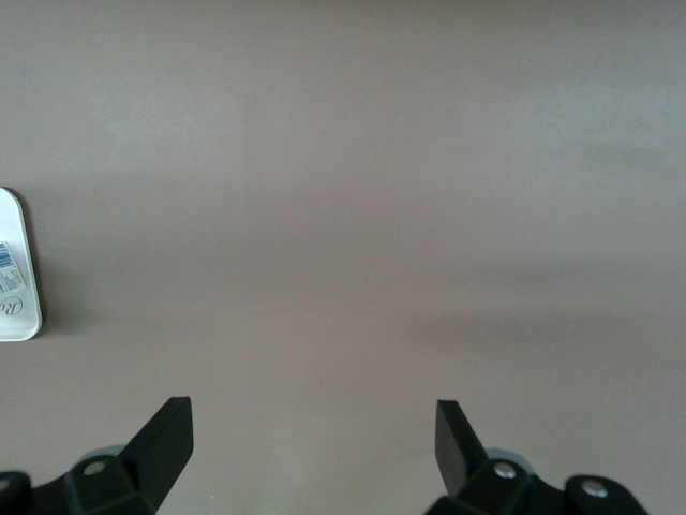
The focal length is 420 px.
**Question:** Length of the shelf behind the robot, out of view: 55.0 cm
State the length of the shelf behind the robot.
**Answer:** 55.0 cm

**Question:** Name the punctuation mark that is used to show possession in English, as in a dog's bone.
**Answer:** An apostrophe

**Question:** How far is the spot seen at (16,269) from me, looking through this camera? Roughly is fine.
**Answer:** 57 cm

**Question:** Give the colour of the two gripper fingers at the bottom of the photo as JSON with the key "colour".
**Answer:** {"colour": "black"}

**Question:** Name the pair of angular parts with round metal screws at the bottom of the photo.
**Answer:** Gripper fingers

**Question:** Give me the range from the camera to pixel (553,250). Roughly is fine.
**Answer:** 57 cm

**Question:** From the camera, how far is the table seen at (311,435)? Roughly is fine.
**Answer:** 63 cm

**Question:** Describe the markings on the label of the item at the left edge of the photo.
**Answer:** The label has a blue barcode and some small printed text.

